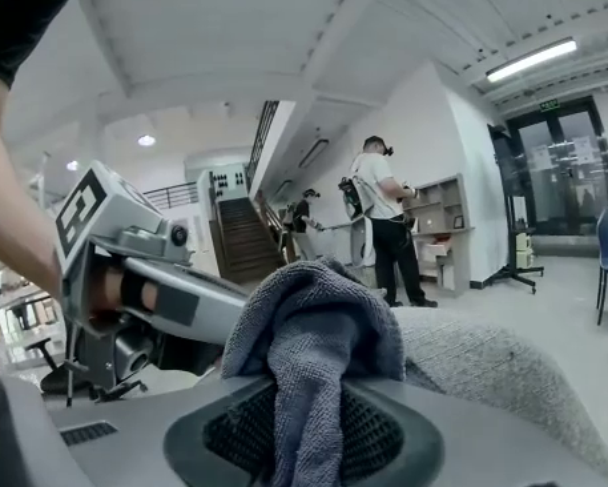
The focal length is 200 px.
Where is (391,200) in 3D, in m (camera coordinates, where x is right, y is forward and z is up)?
(0.790, 1.754, 0.405)

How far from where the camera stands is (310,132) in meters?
3.872

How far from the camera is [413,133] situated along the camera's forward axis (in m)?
2.482

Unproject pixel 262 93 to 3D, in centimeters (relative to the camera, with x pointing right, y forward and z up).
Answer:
(-49.8, 221.1, 183.8)

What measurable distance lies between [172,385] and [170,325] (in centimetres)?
183.1

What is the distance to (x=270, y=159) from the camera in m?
4.155

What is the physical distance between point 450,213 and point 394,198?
3.421ft

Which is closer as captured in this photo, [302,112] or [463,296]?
[463,296]

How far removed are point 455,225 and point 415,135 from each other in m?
1.340

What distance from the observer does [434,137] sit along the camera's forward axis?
2197mm

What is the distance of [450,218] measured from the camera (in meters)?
2.176

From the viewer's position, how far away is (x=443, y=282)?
81.10 inches

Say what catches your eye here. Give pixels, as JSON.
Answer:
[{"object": "cloth", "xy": [309, 341]}]

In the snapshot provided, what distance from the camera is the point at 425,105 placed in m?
2.204

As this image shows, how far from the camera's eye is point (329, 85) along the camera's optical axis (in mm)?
2449

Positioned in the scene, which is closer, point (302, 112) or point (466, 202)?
point (466, 202)

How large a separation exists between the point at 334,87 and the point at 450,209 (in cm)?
222.1

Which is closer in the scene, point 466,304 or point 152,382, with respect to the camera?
point 152,382
